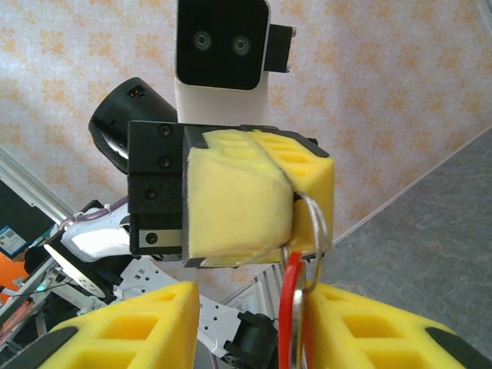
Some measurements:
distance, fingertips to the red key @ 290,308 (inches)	1.0
